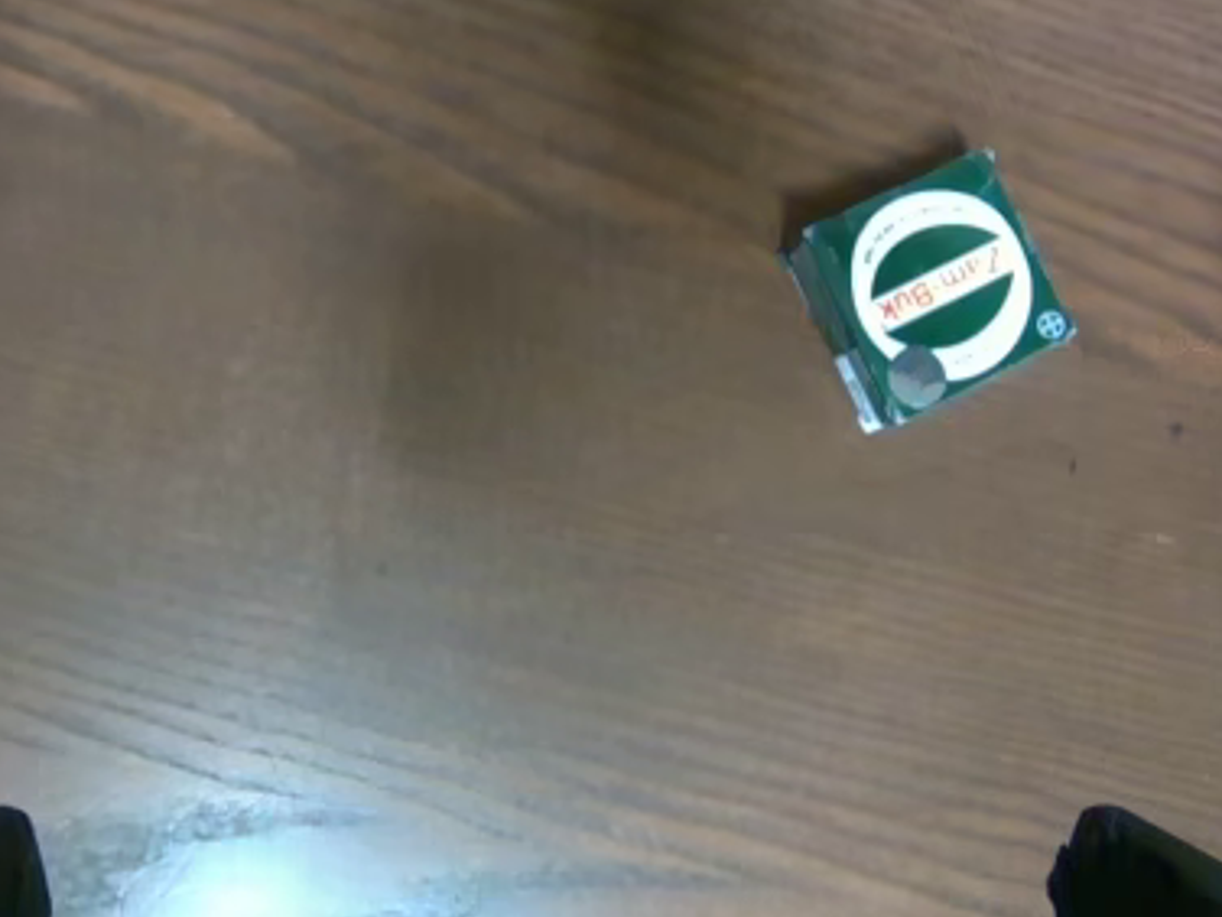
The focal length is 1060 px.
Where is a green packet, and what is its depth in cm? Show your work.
Location: (927, 287)
Opposite edges: (827, 337), (1033, 240)
Span in pixels = sqrt((1033 - 827)^2 + (337 - 240)^2) = 228 px
Physical span ≈ 6.6 cm
Depth = focal length * physical span / span in pixels = 1060 * 6.6 / 228 = 30.7 cm
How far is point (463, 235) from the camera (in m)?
0.316
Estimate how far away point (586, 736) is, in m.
0.311
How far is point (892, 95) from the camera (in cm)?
33.4
